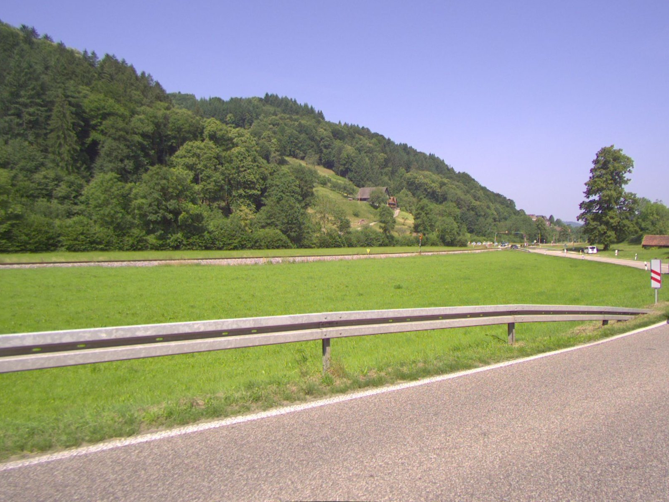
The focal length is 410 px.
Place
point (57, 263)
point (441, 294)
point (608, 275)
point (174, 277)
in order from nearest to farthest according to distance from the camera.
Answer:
1. point (441, 294)
2. point (174, 277)
3. point (608, 275)
4. point (57, 263)

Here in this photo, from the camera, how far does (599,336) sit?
323 inches

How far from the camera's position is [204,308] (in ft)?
72.0

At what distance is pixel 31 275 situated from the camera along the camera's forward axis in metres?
32.1

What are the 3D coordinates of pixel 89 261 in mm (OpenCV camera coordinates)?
(-29017, 1153, 48672)

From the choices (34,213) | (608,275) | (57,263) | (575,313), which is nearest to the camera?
(575,313)

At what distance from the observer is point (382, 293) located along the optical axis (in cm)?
2809

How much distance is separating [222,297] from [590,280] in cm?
3102

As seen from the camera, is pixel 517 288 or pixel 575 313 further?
pixel 517 288

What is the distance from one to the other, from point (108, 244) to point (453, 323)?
3385 inches

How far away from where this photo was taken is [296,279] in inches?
1403

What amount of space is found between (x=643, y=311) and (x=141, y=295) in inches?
979

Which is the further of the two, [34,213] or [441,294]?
[34,213]

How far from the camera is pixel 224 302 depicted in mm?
23661

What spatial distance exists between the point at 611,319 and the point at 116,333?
17.3 meters

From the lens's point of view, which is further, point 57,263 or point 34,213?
point 34,213

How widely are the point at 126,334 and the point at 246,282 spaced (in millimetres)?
16160

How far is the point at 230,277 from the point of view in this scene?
35718 mm

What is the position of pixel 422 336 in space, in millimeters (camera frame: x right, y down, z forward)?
(3535, 3306, 16550)

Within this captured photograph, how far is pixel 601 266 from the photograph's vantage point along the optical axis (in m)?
48.2

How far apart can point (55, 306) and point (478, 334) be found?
66.8ft

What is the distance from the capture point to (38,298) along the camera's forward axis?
75.8 ft

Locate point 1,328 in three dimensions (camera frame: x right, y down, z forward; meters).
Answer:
(-13.60, 3.04, 16.75)
